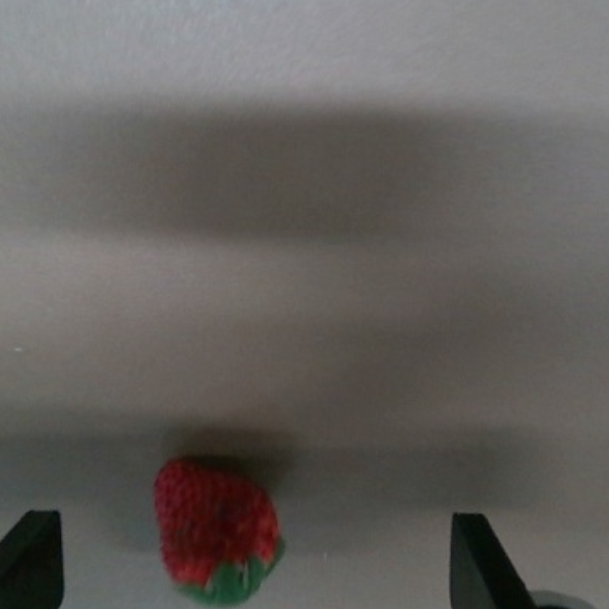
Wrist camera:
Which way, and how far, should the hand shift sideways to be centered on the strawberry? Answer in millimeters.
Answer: 10 to the left
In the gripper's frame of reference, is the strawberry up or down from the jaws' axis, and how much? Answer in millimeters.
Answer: 2 up
